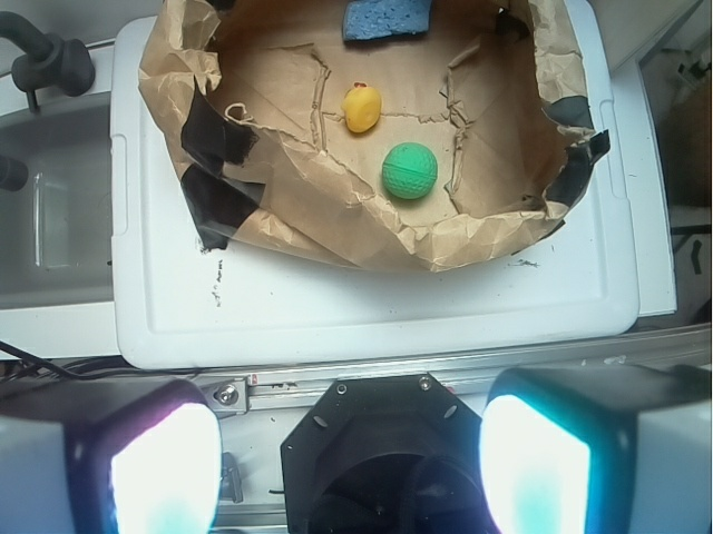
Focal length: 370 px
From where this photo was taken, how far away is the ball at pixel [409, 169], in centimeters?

around 26.2 cm

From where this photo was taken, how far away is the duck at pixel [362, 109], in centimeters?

around 27.5 cm

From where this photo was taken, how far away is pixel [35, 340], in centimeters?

around 29.1 cm

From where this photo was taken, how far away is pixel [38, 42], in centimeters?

around 25.6 cm

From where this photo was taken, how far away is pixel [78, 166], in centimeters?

around 29.9 cm

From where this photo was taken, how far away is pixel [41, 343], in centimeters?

around 29.0 cm

